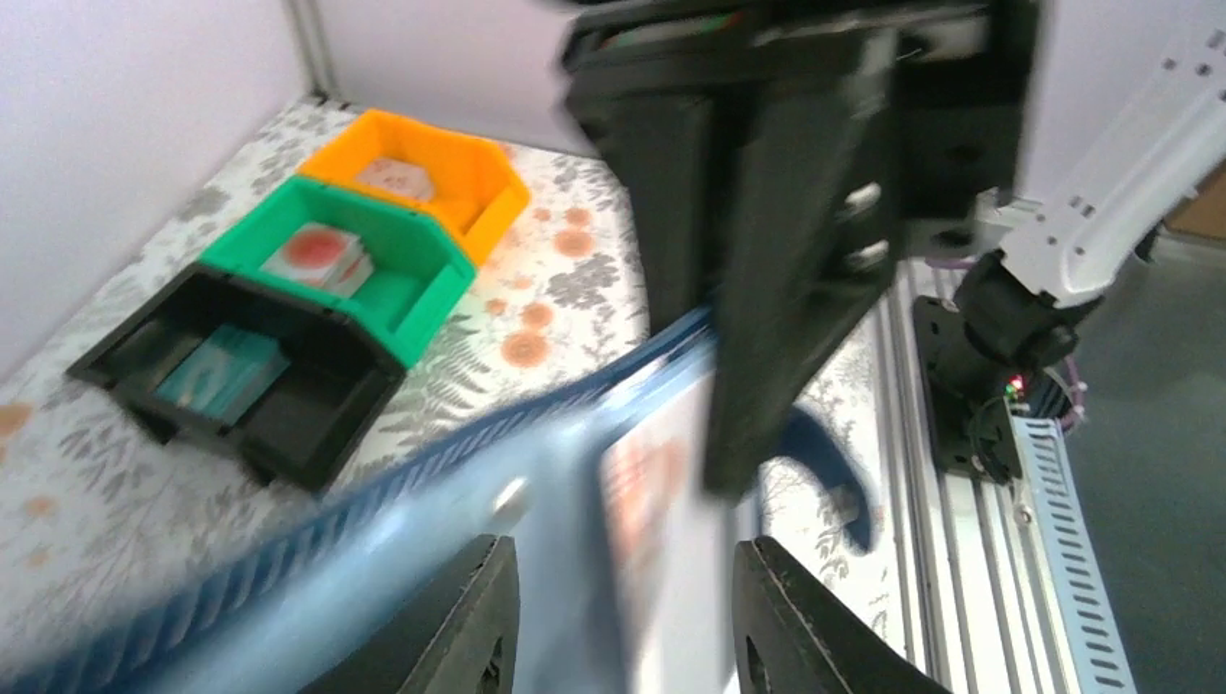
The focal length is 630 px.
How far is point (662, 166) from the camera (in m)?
0.126
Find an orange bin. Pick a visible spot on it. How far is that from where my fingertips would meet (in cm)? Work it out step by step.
Where the fingertips would meet: at (627, 571), depth ≈ 9.5 cm
Orange bin: at (496, 195), depth ≈ 64.8 cm
Ahead = object depth - fingertip depth = 64.8 - 9.5 = 55.3 cm
Right of the fingertips ≈ -12.5 cm
Down from the fingertips ≈ -18.9 cm
Straight-line distance = sqrt(ahead^2 + right^2 + down^2) = sqrt(55.3^2 + (-12.5)^2 + (-18.9)^2) = 59.8 cm
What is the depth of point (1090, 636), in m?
0.443
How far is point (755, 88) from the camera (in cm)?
11.8
